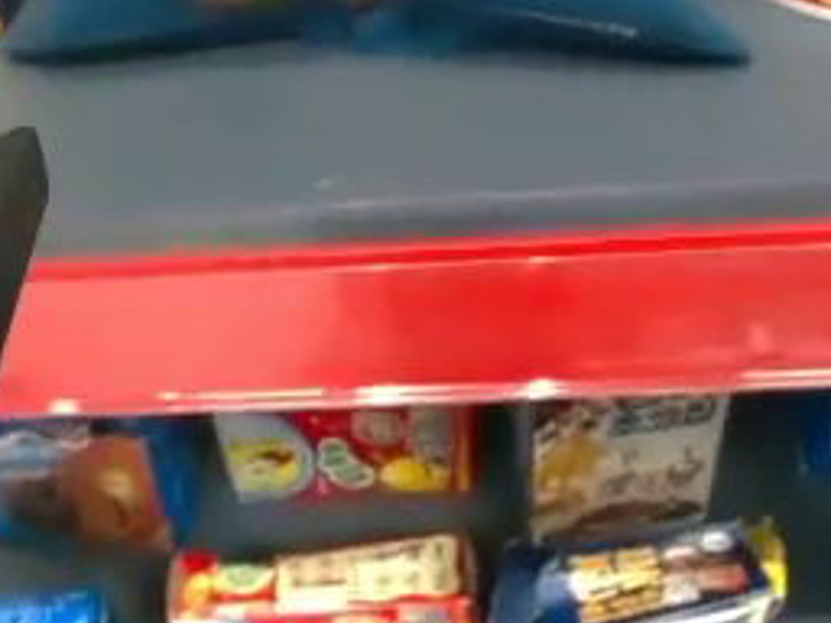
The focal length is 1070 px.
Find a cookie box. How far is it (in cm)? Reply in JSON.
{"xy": [355, 611], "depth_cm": 48.2}
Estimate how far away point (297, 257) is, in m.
0.240
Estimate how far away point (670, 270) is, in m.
0.236
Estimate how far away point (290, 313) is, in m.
0.244
